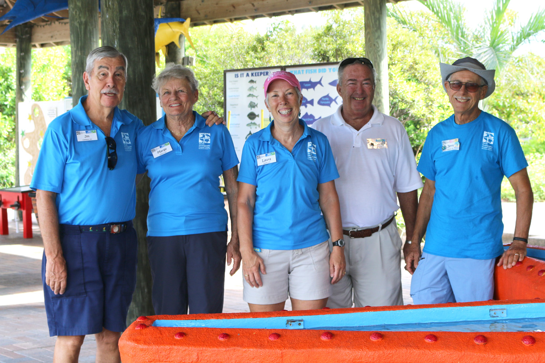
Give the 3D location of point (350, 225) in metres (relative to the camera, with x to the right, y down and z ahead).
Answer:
(0.45, 0.25, 3.04)

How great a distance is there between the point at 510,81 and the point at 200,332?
18.6 metres

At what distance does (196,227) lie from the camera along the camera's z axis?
111 inches

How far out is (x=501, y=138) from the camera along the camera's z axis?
273cm

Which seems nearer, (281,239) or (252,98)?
(281,239)

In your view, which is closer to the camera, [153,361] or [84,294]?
[153,361]

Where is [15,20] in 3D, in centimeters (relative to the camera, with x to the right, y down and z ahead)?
(-394, -247, 814)

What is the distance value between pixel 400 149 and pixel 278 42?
61.4ft

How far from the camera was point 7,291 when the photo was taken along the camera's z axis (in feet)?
19.4

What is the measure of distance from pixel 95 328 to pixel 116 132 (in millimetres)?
1001

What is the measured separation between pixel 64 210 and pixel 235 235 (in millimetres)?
879

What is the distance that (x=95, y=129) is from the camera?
266 cm

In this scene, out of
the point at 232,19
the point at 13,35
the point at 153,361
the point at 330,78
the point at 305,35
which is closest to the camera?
the point at 153,361

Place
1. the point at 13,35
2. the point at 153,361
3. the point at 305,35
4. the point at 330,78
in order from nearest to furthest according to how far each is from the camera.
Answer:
the point at 153,361 < the point at 330,78 < the point at 13,35 < the point at 305,35

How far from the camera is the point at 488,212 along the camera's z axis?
8.96 feet

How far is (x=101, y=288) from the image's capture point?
2670 millimetres

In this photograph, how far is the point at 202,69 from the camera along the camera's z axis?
2245cm

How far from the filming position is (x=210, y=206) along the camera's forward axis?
2863 millimetres

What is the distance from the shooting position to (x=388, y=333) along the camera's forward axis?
156 centimetres

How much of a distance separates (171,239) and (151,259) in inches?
7.4

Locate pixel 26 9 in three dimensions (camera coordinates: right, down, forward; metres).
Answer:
(-3.62, -2.53, 7.81)

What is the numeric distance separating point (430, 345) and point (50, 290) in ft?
6.22
